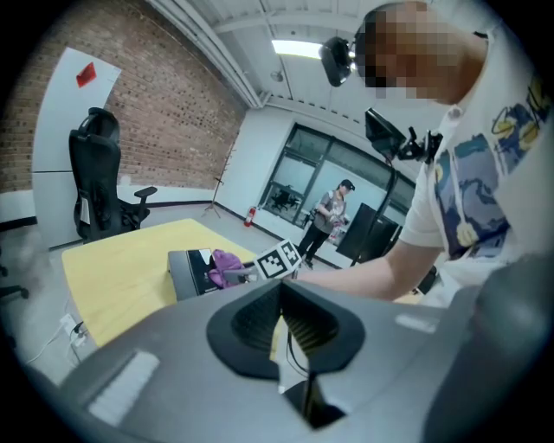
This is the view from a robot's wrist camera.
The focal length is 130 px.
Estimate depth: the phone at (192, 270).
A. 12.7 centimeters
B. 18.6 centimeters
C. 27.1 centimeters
C
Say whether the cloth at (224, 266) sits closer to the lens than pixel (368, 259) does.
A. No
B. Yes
B
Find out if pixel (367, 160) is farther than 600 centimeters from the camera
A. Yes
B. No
B
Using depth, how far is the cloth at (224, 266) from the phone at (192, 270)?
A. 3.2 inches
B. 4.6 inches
A
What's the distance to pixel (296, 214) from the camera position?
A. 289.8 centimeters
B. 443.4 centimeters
A
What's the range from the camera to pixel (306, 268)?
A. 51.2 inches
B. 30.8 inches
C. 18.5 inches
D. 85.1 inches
D
